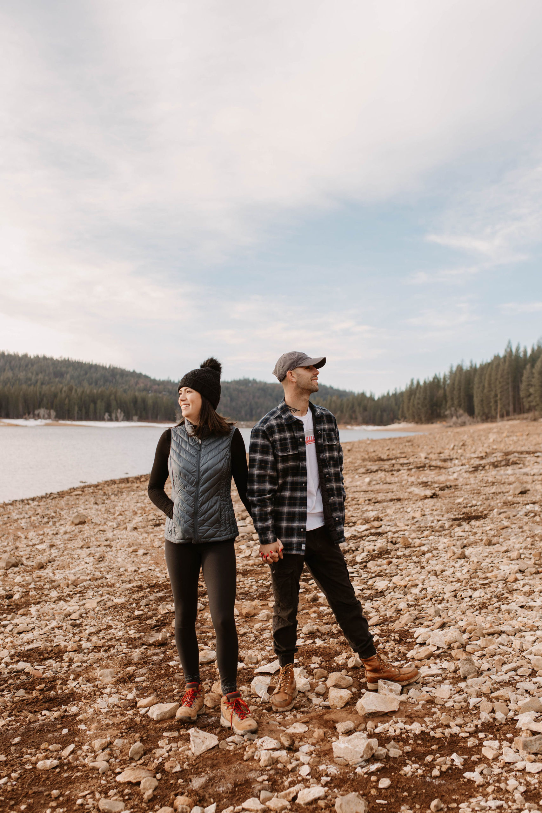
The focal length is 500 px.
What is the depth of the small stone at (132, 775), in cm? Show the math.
Opposite edges: (116, 775), (153, 776)
True size ≈ 24.8 cm
Size in pixels = √((153 − 116)² + (776 − 775)²) = 37 px
Distance = focal length × true size / size in pixels = 500 × 24.8 / 37 = 335.1 cm
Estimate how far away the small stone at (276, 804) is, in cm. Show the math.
Opposite edges: (266, 802), (289, 808)
True size ≈ 14.2 cm
Size in pixels = √((289 − 266)² + (808 − 802)²) = 24 px
Distance = focal length × true size / size in pixels = 500 × 14.2 / 24 = 295.8 cm
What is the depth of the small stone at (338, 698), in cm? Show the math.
Opposite edges: (328, 697), (352, 697)
True size ≈ 19.7 cm
Size in pixels = 352 − 328 = 24 px
Distance = focal length × true size / size in pixels = 500 × 19.7 / 24 = 410.4 cm
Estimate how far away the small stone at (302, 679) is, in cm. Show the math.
Opposite edges: (299, 667), (304, 692)
True size ≈ 23.0 cm
Size in pixels = √((304 − 299)² + (692 − 667)²) = 25 px
Distance = focal length × true size / size in pixels = 500 × 23.0 / 25 = 460.0 cm
